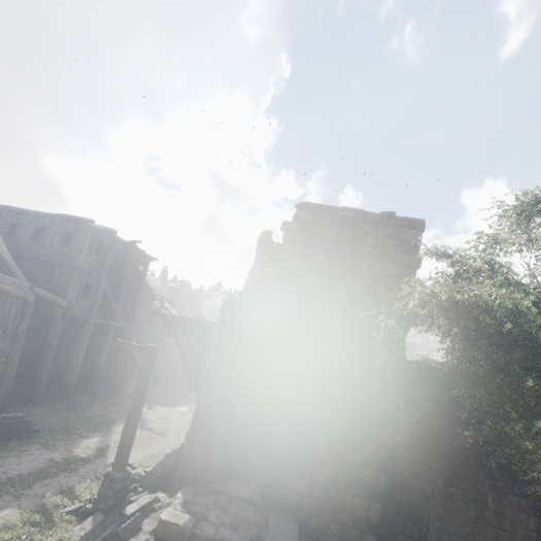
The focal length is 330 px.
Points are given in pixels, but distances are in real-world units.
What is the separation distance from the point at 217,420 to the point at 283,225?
6844mm

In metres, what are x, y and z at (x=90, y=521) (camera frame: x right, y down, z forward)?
(-4.64, 6.48, 8.01)

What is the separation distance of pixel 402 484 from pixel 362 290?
6243 mm

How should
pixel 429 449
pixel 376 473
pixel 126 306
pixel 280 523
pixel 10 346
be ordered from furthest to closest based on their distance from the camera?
pixel 126 306, pixel 10 346, pixel 429 449, pixel 376 473, pixel 280 523

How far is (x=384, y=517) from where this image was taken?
10.4 m

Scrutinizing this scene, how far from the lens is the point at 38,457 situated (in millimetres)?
10712

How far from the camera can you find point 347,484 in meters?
9.66

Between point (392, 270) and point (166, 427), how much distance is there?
50.3ft

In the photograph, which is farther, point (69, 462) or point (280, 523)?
point (69, 462)

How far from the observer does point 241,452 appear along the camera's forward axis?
44.6 feet

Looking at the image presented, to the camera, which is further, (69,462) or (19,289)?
(19,289)

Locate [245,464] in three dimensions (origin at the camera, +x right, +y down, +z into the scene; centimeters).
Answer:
(-97, 751, 1252)

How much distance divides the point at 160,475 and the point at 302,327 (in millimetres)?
6653

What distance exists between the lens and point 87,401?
1832 centimetres

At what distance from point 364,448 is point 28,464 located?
35.1ft

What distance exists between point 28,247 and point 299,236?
1788cm

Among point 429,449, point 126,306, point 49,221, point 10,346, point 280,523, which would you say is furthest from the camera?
point 126,306

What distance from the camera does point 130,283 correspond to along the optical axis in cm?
2702

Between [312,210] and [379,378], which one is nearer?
[379,378]

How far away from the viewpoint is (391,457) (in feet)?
35.3

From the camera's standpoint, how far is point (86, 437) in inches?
537

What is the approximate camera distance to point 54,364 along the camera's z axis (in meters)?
20.2

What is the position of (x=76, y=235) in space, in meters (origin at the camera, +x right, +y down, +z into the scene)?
(-11.59, -2.07, 18.99)
